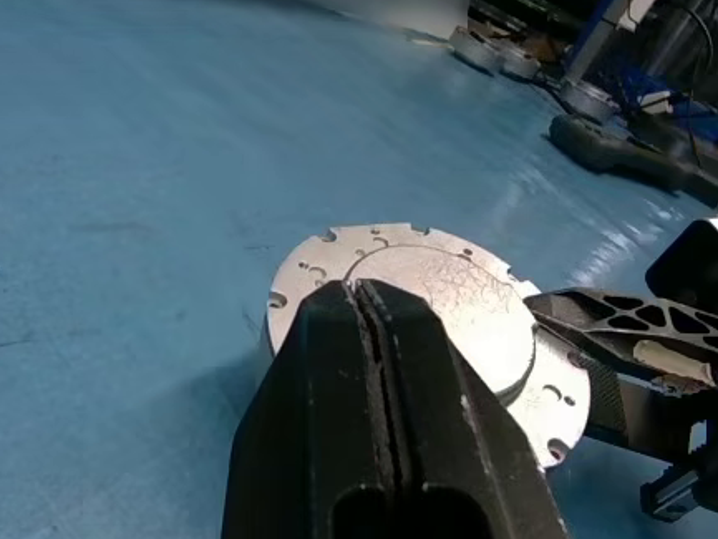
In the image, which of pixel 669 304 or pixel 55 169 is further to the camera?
pixel 55 169

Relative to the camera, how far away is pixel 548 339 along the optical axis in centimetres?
19.1

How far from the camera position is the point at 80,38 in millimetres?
389

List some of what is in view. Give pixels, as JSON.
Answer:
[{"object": "lid", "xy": [438, 301]}]

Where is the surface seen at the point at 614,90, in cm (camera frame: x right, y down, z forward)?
(42.6, -30.1, 112.0)

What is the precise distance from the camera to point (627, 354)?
199 mm

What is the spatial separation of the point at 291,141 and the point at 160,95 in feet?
0.285

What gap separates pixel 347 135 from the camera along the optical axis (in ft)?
1.552

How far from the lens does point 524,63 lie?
3.357ft

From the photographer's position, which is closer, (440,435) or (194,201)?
(440,435)

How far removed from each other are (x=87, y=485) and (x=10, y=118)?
0.192 metres

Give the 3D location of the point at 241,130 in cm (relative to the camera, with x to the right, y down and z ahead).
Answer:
(-7.2, -8.5, 39.2)

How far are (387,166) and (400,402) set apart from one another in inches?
15.78

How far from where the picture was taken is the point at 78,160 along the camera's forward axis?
0.917 feet

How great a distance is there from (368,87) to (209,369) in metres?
0.444

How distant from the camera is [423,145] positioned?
544mm

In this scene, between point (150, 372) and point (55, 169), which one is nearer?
point (150, 372)

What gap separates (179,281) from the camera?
0.245 m
